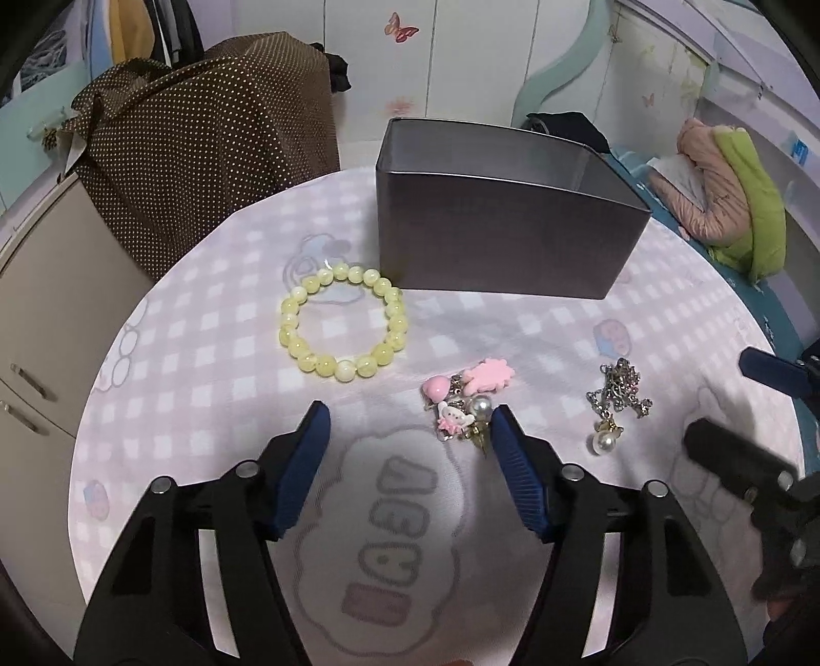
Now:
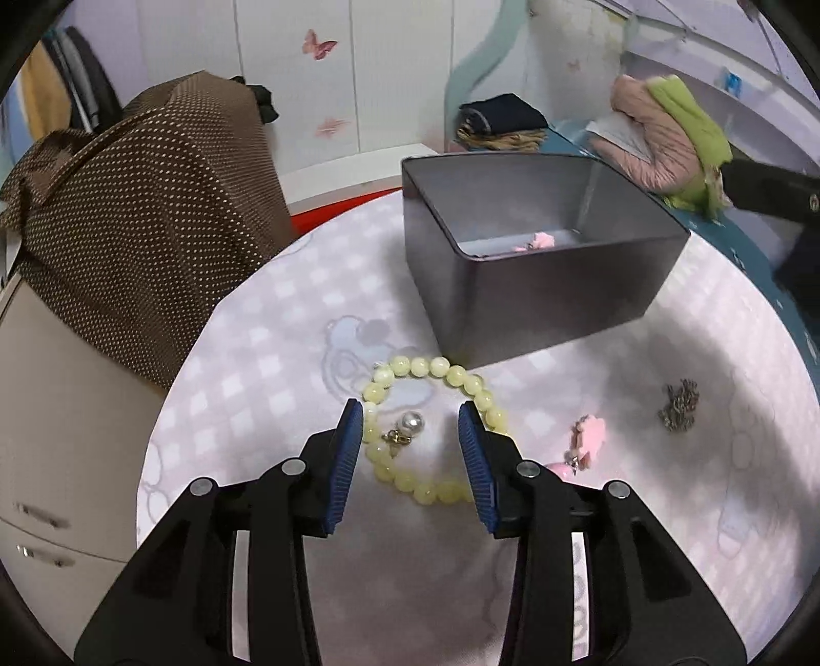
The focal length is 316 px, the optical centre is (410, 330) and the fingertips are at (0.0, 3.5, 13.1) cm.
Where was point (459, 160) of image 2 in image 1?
[448, 125]
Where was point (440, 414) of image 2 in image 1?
[358, 312]
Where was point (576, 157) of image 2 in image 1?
[564, 141]
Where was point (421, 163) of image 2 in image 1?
[408, 122]
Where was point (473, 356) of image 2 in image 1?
[404, 277]
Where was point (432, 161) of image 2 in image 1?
[421, 122]
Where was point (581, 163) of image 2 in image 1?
[571, 147]
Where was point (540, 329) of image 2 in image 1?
[473, 270]
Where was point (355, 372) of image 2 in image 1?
[309, 271]
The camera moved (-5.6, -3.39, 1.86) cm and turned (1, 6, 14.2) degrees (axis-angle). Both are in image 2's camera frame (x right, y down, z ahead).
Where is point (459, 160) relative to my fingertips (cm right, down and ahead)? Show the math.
In image 1: (448, 125)
Lens distortion: too large to triangulate
Depth by eye ≈ 15.5 cm
Right of the camera ≈ 2.7 cm
Down from the camera ≈ -9.4 cm
Offset = (right, down, depth) − fingertips = (2.7, -9.4, 15.5) − (0.0, 3.5, 13.1) = (2.7, -12.9, 2.4) cm
Between the fingers? no
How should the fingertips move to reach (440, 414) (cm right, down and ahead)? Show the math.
In image 1: (358, 312)
Lens distortion: small
Corrected for the turn = (358, 312) rotated by (-1, -6, -14.2) degrees = (321, 335)
Shift in x = 321 − 440 = -119 px
Pixels from centre = 321 − 410 = -89 px
Depth = (focal length × move right − pixels from centre × move ahead) ÷ shift = (316 × (-5.6) − (-89) × 1.86) ÷ (-119) = (-1769.6 − (-165.54)) ÷ (-119) = -1604.06 ÷ (-119) = 13.5 cm
Right of the camera = (x − centre x) × depth ÷ focal length = (440 − 410) × 13.5 ÷ 316 = 1.3 cm
Down from the camera = (y − centre y) × depth ÷ focal length = (414 − 330) × 13.5 ÷ 316 = 3.6 cm
Offset = (right, down, depth) − fingertips = (1.3, 3.6, 13.5) − (0.0, 3.5, 13.1) = (1.3, 0.1, 0.4) cm
Between the fingers? yes
